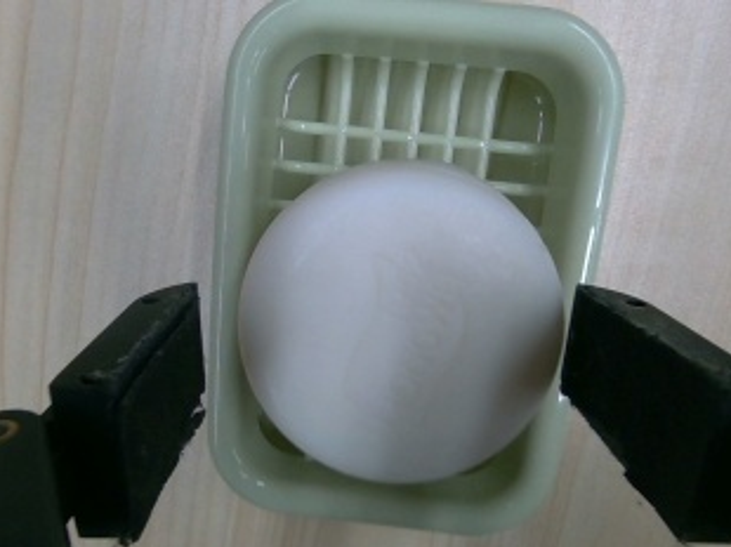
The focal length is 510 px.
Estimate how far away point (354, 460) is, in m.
0.10
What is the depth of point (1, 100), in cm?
14.6
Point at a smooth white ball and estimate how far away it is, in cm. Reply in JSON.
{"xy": [402, 321], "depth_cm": 9.4}
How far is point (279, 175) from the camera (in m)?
0.13
